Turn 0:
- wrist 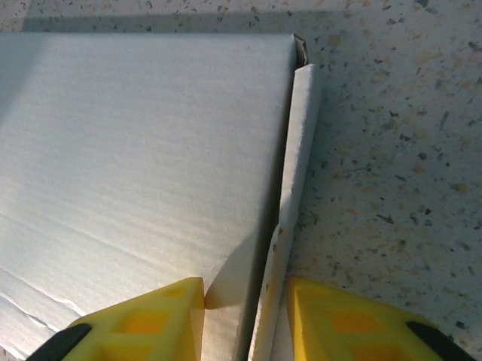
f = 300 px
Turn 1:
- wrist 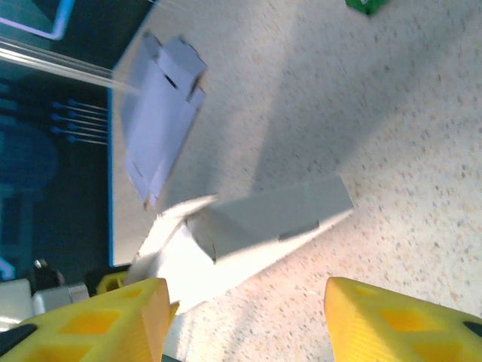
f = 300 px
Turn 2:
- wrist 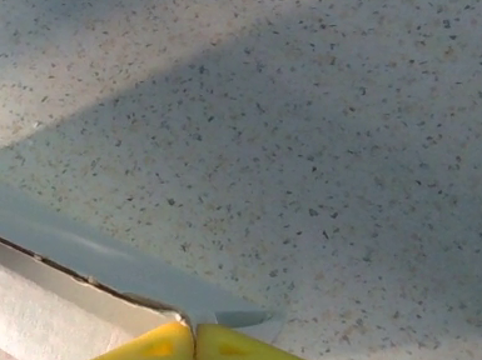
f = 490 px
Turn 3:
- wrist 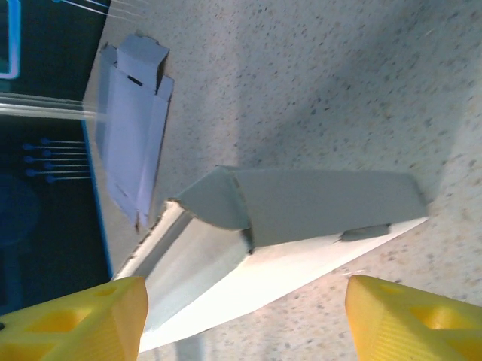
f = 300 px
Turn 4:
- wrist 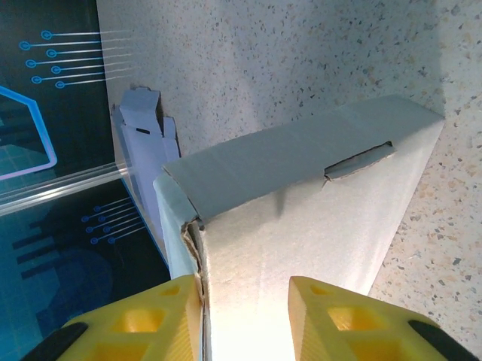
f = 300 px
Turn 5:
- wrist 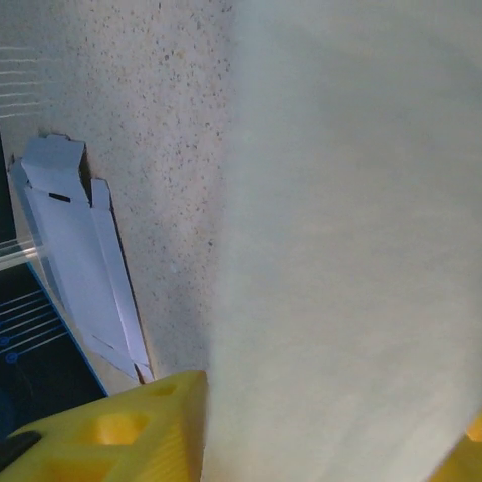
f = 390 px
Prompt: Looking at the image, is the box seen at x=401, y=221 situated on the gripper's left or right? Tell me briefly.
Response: Looks like right.

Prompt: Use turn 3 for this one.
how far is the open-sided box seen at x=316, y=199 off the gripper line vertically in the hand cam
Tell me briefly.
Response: 0.016 metres up in the tool frame.

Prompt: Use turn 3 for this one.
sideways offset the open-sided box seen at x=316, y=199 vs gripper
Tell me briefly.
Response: Something like 0.027 metres to the right.

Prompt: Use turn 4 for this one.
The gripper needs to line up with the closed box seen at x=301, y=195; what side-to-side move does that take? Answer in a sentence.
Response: My estimate is 0.017 metres to the right.

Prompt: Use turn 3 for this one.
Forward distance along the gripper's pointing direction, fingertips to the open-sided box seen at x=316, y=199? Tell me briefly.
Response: 0.031 metres from the fingertips.

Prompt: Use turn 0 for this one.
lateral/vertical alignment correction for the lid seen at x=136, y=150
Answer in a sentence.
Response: Jog 0.043 metres to the left and 0.032 metres up.

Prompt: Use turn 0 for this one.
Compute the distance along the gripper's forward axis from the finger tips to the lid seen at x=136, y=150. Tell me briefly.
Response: Estimated 0.041 metres.

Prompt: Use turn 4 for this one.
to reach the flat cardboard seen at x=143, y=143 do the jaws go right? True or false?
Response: false

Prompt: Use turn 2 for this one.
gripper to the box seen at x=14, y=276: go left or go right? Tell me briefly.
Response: Left, judging by the image.

